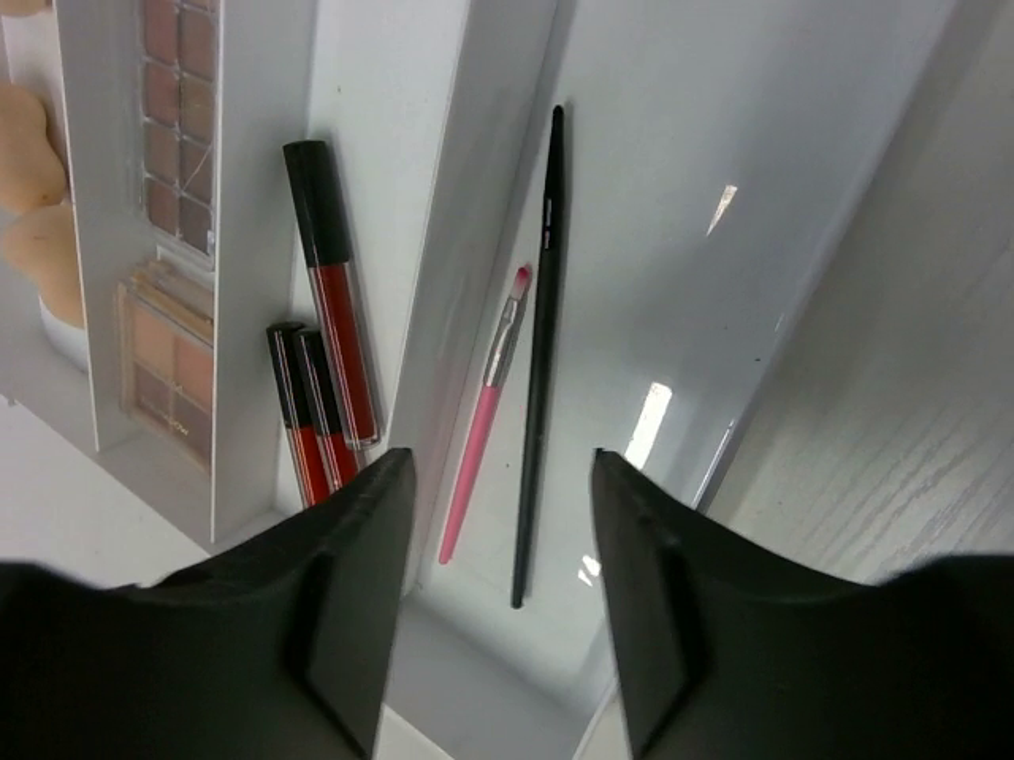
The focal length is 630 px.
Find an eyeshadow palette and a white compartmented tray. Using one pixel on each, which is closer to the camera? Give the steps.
Eyeshadow palette: at (167, 333), depth ≈ 24.3 cm
White compartmented tray: at (772, 98), depth ≈ 13.3 cm
Compare the depths: 13.3 < 24.3
Answer: white compartmented tray
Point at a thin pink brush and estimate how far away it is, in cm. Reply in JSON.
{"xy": [498, 363], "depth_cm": 18.9}
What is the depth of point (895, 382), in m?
0.140
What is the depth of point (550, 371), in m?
0.183
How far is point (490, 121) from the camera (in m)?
0.156
